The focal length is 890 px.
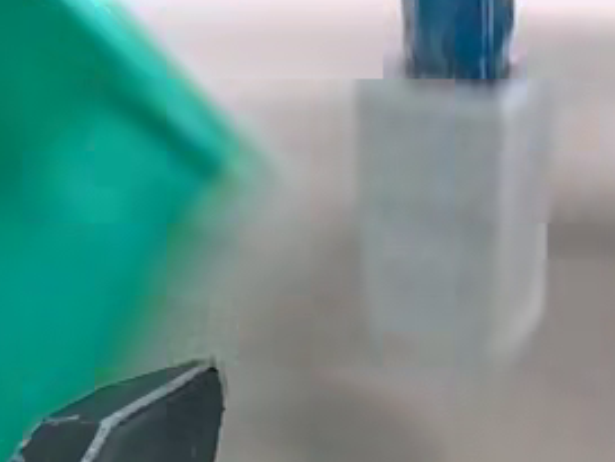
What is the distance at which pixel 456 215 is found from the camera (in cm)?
12.1

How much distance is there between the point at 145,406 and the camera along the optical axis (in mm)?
81

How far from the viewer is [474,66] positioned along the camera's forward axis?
11.5cm

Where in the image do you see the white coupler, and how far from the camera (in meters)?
(449,231), 0.122 meters

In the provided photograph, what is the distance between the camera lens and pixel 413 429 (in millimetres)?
157

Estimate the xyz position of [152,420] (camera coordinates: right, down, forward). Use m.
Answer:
(-0.014, 0.017, 0.080)

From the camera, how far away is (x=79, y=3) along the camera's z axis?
0.608 feet

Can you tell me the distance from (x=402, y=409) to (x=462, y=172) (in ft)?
0.194

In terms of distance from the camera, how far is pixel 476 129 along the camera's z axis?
11.6 cm

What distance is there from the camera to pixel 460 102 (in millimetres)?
116

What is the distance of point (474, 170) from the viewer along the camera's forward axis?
0.118 metres

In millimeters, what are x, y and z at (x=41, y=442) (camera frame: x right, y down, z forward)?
(-21, 17, 74)
